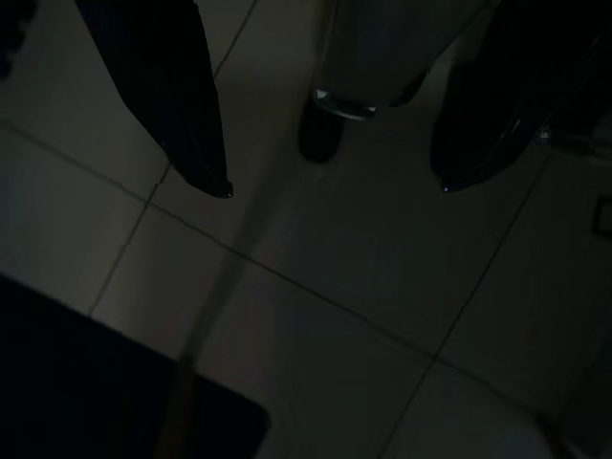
Point [132, 178] has a depth from the camera of 70.5cm.
The segment joining point [178, 308] and point [151, 121] has a length of 66.4cm.
Between point [151, 121] and point [229, 60], the greater distance from the camera belongs to point [229, 60].
